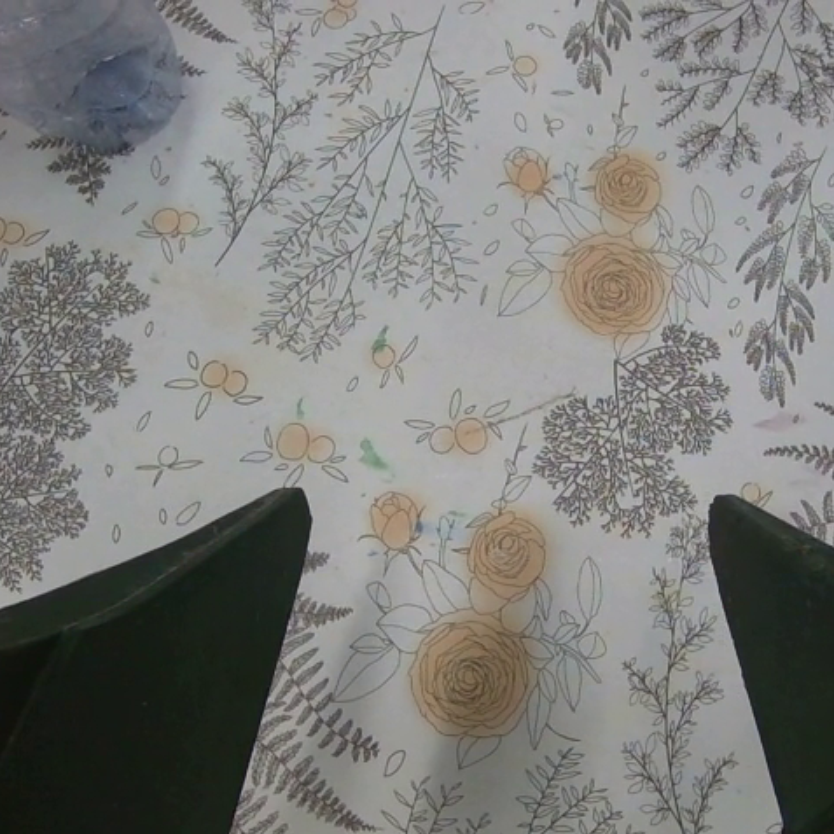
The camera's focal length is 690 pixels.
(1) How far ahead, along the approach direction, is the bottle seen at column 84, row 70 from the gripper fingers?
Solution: 14.4 cm
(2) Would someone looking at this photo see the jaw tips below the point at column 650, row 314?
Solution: yes
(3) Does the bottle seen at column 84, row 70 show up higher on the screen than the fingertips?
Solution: yes
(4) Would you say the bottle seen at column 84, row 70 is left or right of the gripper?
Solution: left
